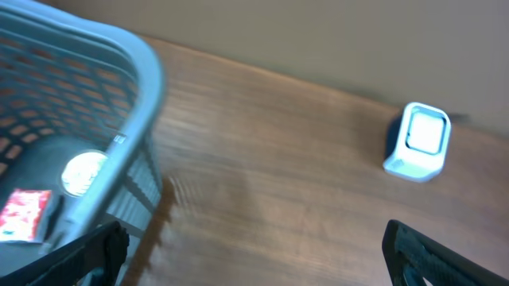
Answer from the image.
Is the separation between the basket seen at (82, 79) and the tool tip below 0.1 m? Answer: No
